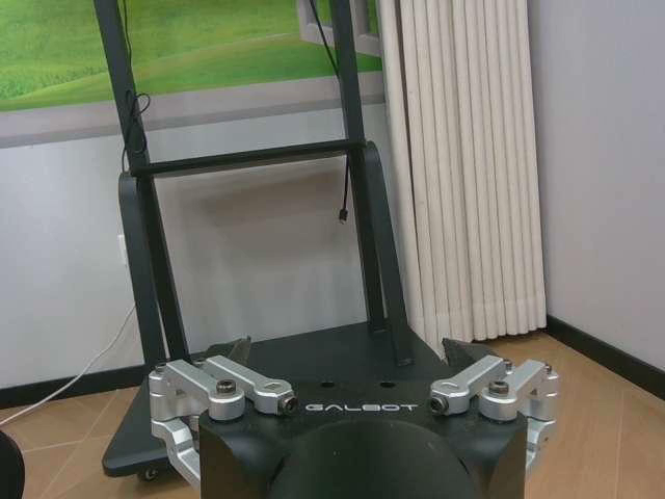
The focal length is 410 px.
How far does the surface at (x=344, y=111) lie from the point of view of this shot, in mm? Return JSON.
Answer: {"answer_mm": 1005}
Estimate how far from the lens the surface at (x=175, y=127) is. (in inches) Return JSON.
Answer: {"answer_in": 41.6}
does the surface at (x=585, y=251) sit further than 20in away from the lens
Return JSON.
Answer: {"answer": true}
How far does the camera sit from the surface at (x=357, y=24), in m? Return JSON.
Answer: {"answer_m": 1.062}
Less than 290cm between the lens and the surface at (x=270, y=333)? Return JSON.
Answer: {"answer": true}
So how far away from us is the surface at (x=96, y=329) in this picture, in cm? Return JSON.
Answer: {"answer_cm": 112.2}
